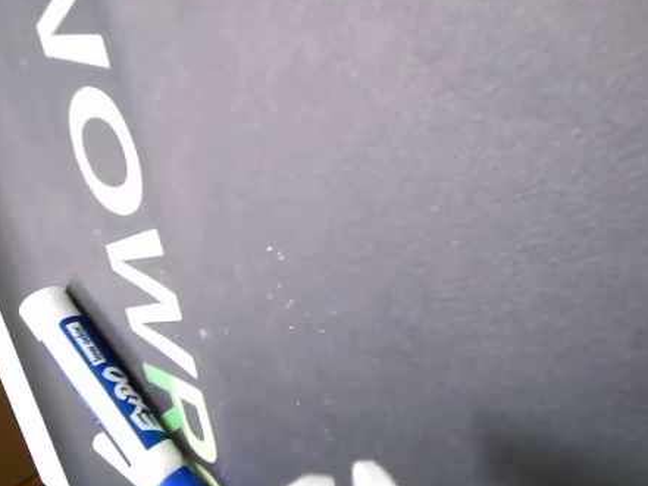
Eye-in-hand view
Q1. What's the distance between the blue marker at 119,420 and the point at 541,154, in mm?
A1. Approximately 178 millimeters.

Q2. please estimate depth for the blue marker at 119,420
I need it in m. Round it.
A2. Approximately 0.19 meters.

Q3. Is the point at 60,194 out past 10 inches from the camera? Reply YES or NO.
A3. NO.

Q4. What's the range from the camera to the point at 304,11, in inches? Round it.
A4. Approximately 3 inches.

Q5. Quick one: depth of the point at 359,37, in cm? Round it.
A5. Approximately 8 centimeters.

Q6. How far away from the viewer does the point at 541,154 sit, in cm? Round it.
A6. Approximately 7 centimeters.

